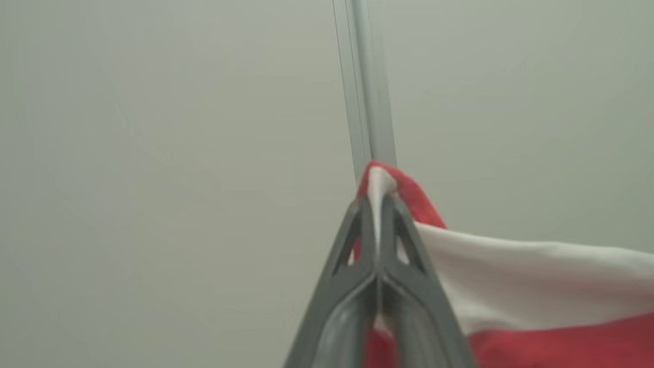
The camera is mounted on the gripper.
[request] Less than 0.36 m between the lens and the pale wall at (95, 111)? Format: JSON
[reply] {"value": false}
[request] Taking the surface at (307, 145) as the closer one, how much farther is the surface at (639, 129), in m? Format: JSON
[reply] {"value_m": 0.221}
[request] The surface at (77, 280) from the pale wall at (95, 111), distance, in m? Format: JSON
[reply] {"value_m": 0.190}
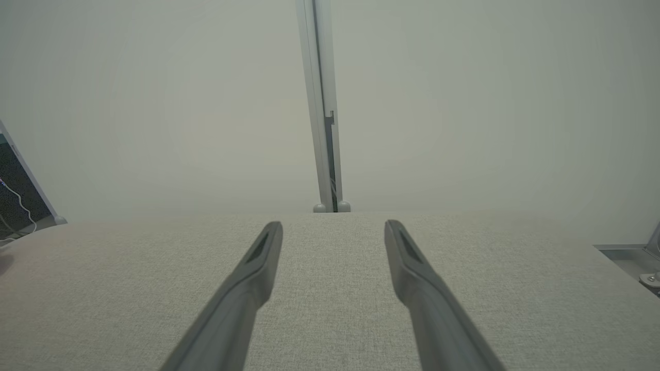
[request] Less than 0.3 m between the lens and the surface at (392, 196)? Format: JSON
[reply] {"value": false}
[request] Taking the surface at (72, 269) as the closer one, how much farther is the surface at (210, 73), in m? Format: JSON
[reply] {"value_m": 0.286}
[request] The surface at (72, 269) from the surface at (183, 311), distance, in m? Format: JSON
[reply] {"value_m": 0.238}
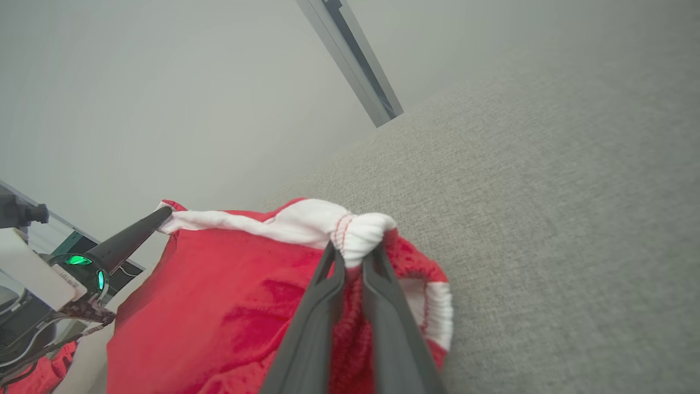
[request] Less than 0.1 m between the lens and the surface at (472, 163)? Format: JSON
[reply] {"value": false}
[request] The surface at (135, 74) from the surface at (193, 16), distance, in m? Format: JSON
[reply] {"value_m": 0.193}
